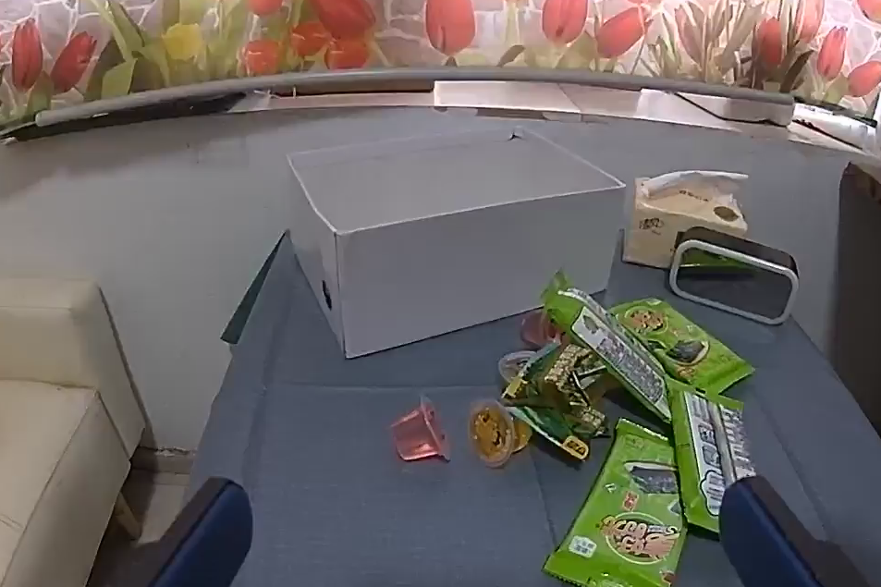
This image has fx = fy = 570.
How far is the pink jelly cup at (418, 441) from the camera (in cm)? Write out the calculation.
Physical span ≈ 4.2 cm
Opposite edges: (416, 404), (420, 461)
Span in the image = sqrt((420 - 416)^2 + (461 - 404)^2) = 57 px
Depth = focal length * physical span / span in the image = 570 * 4.2 / 57 = 42.0 cm
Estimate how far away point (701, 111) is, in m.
0.82
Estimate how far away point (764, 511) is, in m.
0.09
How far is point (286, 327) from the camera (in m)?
0.51
